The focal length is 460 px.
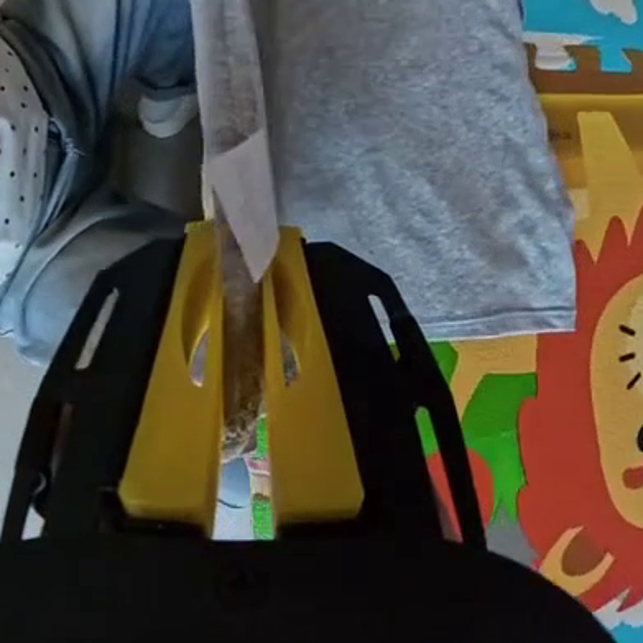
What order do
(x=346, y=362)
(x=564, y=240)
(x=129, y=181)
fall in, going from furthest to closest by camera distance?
(x=129, y=181) → (x=564, y=240) → (x=346, y=362)

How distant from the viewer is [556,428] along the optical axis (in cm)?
43.6

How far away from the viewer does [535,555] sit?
1.444 ft

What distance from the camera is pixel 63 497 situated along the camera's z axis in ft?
0.19

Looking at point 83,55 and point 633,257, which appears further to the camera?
point 83,55

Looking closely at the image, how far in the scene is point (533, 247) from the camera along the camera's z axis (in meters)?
0.41

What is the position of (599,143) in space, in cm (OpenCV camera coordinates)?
(30.8, -17.3, 43.2)

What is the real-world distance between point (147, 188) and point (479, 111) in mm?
922

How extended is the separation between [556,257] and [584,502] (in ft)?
0.85

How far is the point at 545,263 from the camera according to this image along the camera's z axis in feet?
1.35

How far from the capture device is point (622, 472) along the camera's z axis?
17.56 inches

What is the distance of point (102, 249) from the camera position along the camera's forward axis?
1.932 ft

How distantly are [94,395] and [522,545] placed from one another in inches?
19.46

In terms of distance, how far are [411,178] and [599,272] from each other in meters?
0.22

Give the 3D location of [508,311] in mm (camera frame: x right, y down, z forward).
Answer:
(174, -4, 418)

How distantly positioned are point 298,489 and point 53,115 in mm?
674

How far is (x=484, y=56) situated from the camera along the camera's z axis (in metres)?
0.40

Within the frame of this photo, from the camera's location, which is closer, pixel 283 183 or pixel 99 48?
pixel 283 183

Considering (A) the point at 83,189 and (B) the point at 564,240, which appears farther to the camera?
(A) the point at 83,189

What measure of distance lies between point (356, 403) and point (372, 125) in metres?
0.37

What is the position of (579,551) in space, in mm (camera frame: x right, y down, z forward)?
(286, 259, 445)

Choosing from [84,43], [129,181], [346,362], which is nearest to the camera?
[346,362]

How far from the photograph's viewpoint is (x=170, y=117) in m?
1.02
